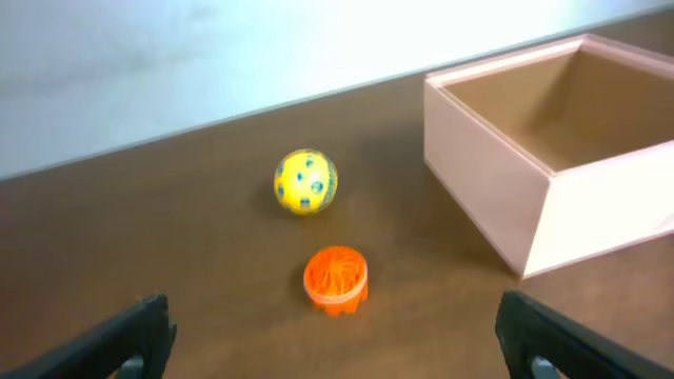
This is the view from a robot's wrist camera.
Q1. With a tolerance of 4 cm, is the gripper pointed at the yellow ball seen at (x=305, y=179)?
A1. Nope

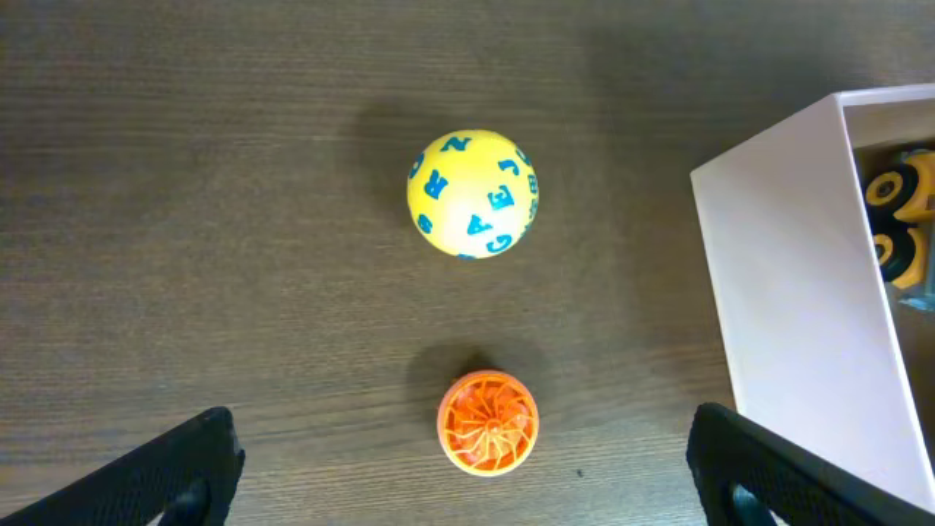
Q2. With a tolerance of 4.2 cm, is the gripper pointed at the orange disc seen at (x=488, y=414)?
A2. Nope

